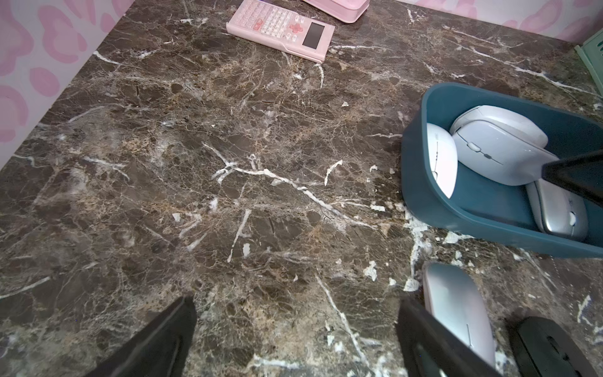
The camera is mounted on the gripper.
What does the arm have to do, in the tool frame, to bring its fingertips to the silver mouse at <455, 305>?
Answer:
The gripper should go 15.4 centimeters right, 9.7 centimeters down and 7.0 centimeters forward.
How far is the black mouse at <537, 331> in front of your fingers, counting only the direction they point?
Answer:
The black mouse at <537, 331>: 6.1 centimeters.
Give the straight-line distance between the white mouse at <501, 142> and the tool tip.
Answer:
About 30.6 centimeters straight-line.
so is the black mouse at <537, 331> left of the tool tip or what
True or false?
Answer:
false
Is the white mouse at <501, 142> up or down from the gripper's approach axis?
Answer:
For pointing at the white mouse at <501, 142>, the required vertical shift in the tool frame is up.
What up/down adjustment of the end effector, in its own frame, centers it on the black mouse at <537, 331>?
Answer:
The up/down offset of the black mouse at <537, 331> from the tool axis, in the gripper's frame, is 12.1 centimeters down.
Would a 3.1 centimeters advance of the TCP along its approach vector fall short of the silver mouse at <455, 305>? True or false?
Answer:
true
